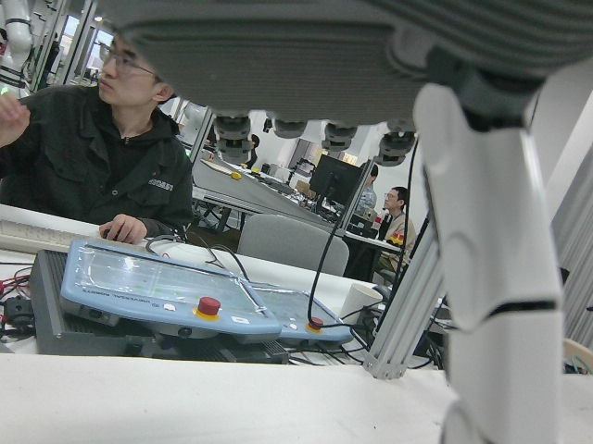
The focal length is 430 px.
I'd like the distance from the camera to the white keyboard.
76.3 centimeters
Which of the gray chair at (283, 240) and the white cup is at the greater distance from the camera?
the gray chair
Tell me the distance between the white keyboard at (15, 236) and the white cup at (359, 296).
73.9 centimeters
